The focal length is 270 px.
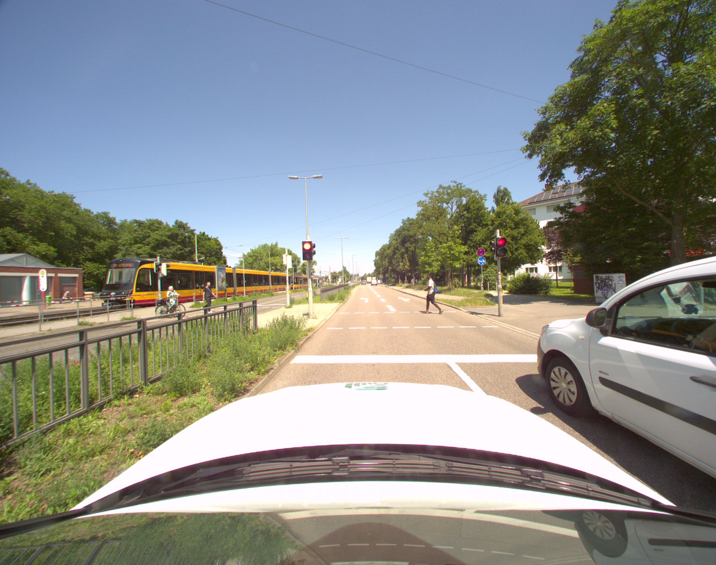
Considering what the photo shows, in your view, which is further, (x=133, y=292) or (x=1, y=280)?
(x=1, y=280)

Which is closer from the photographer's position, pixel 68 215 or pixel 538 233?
pixel 538 233

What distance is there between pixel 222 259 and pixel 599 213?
75650mm

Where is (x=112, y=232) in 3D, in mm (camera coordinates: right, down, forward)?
(-63961, -12104, 68275)

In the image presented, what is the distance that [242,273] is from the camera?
104ft

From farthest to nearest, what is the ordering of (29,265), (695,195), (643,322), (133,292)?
(29,265)
(133,292)
(695,195)
(643,322)

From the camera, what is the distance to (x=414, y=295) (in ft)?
83.4

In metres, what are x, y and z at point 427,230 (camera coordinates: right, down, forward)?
(9.33, -7.19, 38.55)

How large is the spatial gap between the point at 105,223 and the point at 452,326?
92048mm

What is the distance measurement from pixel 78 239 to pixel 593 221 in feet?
296

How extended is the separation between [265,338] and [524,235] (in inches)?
1273

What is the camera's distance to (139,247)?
5296 cm

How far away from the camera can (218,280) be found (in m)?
22.0

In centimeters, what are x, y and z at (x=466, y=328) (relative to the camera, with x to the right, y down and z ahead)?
(319, 144, 827)

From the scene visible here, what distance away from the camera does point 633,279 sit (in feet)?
7.70

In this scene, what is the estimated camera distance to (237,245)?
2955 centimetres

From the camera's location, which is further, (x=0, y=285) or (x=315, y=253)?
(x=0, y=285)

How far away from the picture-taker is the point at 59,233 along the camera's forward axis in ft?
164

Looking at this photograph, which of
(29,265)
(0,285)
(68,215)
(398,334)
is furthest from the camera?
(68,215)

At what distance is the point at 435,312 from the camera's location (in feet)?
39.9

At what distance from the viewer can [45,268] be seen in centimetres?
2382

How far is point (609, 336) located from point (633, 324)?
21cm

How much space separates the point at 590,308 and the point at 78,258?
89981mm
